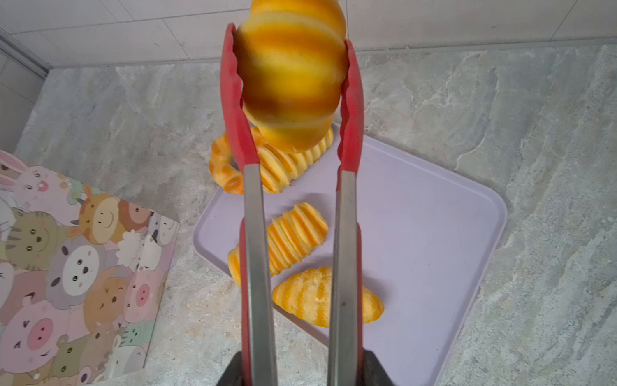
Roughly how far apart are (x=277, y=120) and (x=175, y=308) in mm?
387

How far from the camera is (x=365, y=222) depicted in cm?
39.1

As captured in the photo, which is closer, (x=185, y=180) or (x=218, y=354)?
(x=218, y=354)

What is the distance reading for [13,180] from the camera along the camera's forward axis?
0.247 meters

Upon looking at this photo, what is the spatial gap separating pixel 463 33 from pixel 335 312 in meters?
0.524

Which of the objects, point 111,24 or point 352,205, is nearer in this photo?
point 352,205

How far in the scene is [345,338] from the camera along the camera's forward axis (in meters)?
0.075

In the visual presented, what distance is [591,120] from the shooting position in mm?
380

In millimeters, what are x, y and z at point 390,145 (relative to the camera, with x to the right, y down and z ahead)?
(119, -62, 410)

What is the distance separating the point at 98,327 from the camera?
31.7cm

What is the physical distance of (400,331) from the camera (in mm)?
338

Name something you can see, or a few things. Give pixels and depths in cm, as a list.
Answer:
- lilac tray (435,242): 36.4 cm

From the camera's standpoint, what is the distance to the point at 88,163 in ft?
1.762

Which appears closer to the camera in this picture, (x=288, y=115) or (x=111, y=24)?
(x=288, y=115)

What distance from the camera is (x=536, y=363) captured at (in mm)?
305

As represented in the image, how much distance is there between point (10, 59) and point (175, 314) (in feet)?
2.263

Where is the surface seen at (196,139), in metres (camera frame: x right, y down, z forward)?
(-0.202, -0.088, 0.502)

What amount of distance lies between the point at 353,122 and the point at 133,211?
0.368 metres
